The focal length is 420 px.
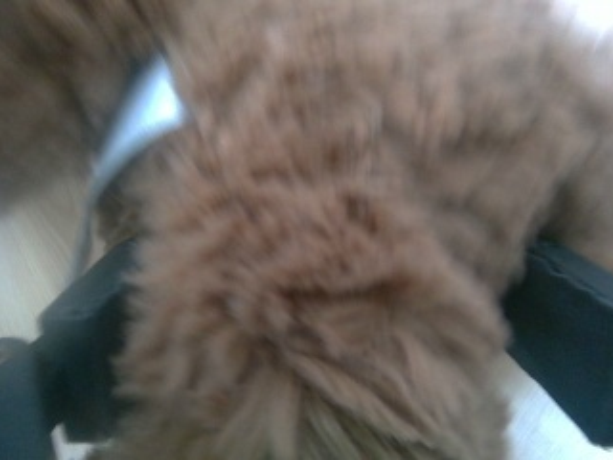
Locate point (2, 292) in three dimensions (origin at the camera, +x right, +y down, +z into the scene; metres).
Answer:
(-0.162, 0.033, 0.215)

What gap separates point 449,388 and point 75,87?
122 millimetres

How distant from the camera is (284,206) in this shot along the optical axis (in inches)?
2.92

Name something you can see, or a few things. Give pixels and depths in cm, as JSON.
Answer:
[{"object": "plush", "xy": [313, 238], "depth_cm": 7.3}]

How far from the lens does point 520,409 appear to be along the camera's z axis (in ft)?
0.384

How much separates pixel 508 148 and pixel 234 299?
5.7 centimetres

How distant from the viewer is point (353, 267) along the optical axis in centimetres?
7.2

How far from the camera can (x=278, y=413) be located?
69 mm

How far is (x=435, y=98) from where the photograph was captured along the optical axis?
0.076 metres

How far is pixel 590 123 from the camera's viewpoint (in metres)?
0.079

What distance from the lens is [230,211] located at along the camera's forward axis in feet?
0.247

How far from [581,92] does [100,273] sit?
9.7 centimetres

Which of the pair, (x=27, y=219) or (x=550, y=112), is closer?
(x=550, y=112)

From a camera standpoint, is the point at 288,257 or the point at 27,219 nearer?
the point at 288,257

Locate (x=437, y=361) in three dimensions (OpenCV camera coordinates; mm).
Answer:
(22, 22, 71)

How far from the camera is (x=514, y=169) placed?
0.255 feet

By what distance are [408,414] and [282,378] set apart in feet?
0.070
